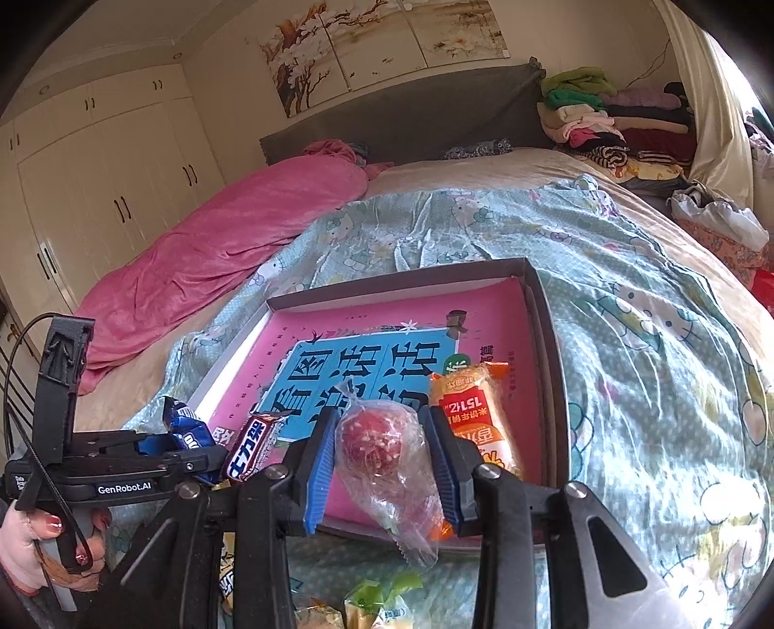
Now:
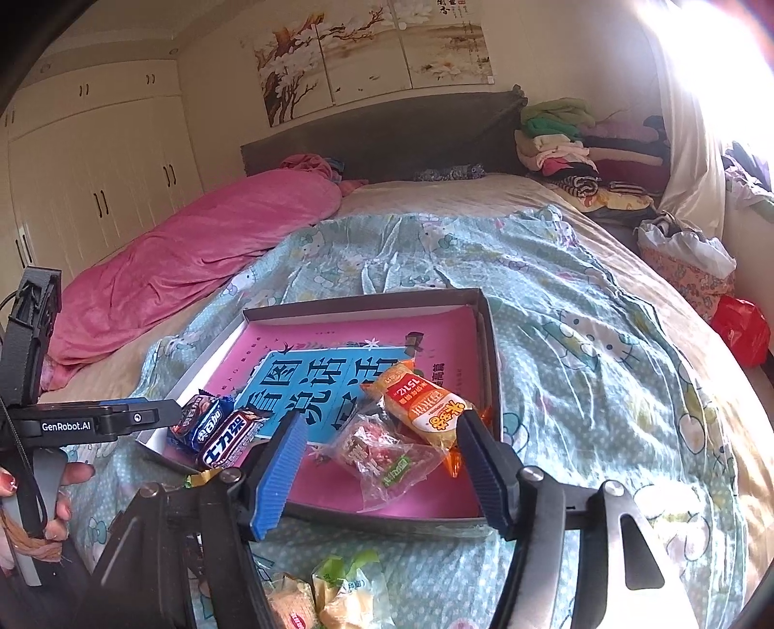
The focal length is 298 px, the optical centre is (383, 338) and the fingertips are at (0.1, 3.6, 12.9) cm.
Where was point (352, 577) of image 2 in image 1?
[390, 606]
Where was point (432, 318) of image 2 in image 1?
[474, 294]
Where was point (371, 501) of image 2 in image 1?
[412, 513]
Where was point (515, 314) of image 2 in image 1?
[565, 288]
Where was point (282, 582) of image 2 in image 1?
[308, 613]
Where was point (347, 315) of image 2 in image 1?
[379, 296]
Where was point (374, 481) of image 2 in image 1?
[414, 489]
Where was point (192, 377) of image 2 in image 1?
[217, 375]
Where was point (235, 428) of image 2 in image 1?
[255, 434]
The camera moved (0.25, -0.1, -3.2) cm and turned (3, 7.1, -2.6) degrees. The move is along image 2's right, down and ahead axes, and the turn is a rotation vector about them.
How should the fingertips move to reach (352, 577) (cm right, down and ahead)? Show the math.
In image 1: (390, 606)
Lens distortion: too large to triangulate
Depth ≈ 11.7 cm
Right of the camera ≈ -1.6 cm
Down from the camera ≈ 12.4 cm
Offset = (right, down, depth) − fingertips = (-1.6, 12.4, 11.7) − (0.1, 3.6, 12.9) = (-1.7, 8.8, -1.2) cm
Between the fingers? no
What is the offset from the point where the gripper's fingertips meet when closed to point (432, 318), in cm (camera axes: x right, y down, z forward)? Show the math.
In image 1: (474, 294)
Lens distortion: small
Without the rotation = (474, 294) rotated by (-3, -7.1, 2.6) degrees = (436, 314)
Parallax in x = 436 − 432 = 4 px, too small to triangulate
Depth ≈ 30.5 cm
Right of the camera = (x − centre x) × depth ÷ focal length = (432 − 383) × 30.5 ÷ 298 = 5.0 cm
Down from the camera = (y − centre y) × depth ÷ focal length = (318 − 338) × 30.5 ÷ 298 = -2.0 cm
Offset = (right, down, depth) − fingertips = (5.0, -2.0, 30.5) − (0.1, 3.6, 12.9) = (4.9, -5.6, 17.6) cm
Between the fingers? no
